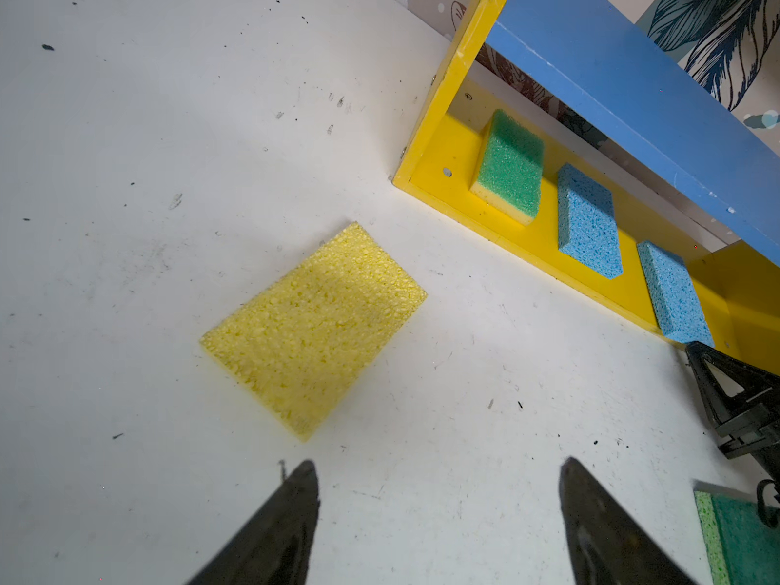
(1) If the pale sponge at [298, 344] gets picked up only if it is not closer to the camera than the green-topped foam sponge at [752, 551], does the pale sponge at [298, 344] get picked up?
Solution: no
(2) If this image were rotated a full 360 degrees, on which side of the blue sponge at [587, 208] would the green-topped foam sponge at [752, 551] be, right or left?
Solution: right
(3) If the blue sponge at [587, 208] and the green-topped foam sponge at [752, 551] got mixed up and traded places, where would the green-topped foam sponge at [752, 551] sit relative to the blue sponge at [587, 208] afterward, left or right?
Solution: left
(4) If you scatter-plot the objects' pixel coordinates on matplotlib's default y-up axes without inverting them, which of the green sponge at [509, 173] or the green-topped foam sponge at [752, 551] is plotted lower?
Solution: the green sponge
(5) Would a student be correct in claiming the camera is closer to the green-topped foam sponge at [752, 551] than to the pale sponge at [298, 344]?
Solution: no
(6) Asked which side of the green sponge at [509, 173] the pale sponge at [298, 344] is on, which answer would be a lie, right or left?
Solution: right
